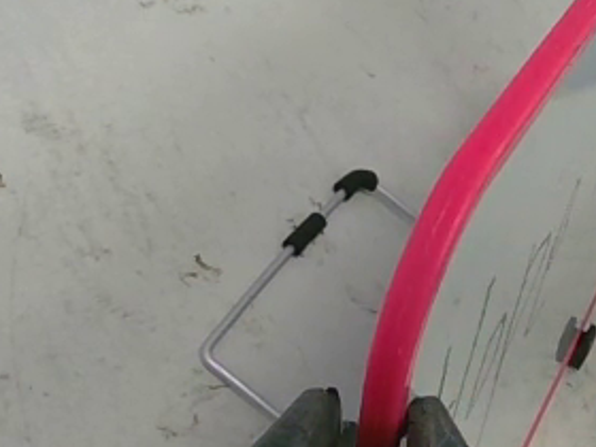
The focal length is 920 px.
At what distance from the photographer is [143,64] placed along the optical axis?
18.81 inches

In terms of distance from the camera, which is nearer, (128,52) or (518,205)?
(128,52)

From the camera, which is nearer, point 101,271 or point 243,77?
point 101,271

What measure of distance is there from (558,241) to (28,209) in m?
0.315

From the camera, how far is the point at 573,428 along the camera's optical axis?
1.637 ft

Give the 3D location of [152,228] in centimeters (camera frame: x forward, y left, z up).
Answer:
(43.4, 6.5, -0.3)

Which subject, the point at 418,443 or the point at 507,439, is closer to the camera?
the point at 418,443

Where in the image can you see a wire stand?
(305,235)

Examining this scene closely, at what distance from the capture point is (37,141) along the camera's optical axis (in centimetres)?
42.8

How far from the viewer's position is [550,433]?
48.9 cm

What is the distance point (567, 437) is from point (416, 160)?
0.181 m

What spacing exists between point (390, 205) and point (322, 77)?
0.277ft

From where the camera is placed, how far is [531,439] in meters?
0.480

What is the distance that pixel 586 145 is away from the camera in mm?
621

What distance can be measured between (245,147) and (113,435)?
0.170 metres

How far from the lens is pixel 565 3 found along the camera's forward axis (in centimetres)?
70.4

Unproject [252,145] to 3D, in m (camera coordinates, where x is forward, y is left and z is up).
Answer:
(0.486, 0.022, 0.039)

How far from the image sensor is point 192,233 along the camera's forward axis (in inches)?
17.43
